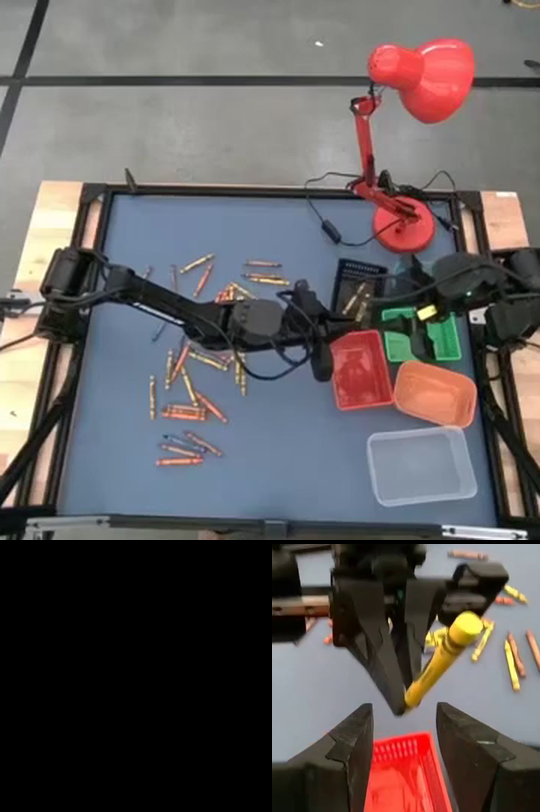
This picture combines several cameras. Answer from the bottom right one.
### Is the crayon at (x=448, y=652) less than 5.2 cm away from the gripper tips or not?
Yes.

